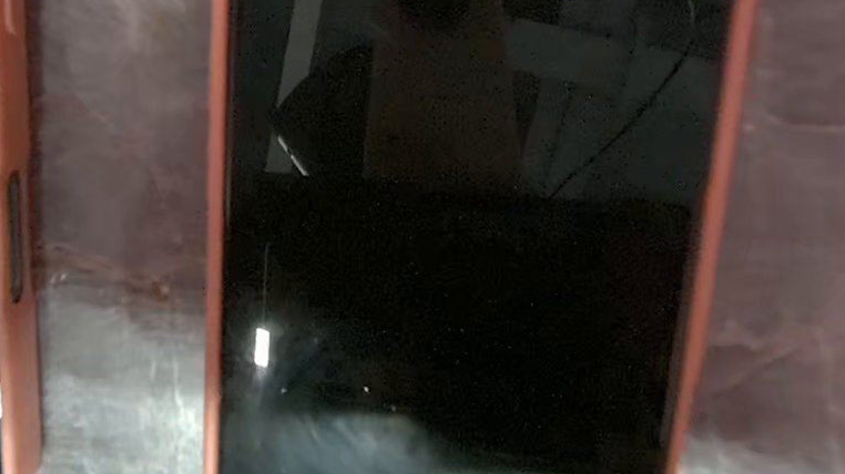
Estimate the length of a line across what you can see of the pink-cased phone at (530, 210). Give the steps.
Real size: about 7.8 cm
Edge pixels: (208, 169), (719, 235)
Size in the image = sqrt((719 - 208)^2 + (235 - 169)^2) = 515 px
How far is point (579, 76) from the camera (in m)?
0.110
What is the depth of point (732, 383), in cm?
12.1
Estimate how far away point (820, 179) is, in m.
0.114
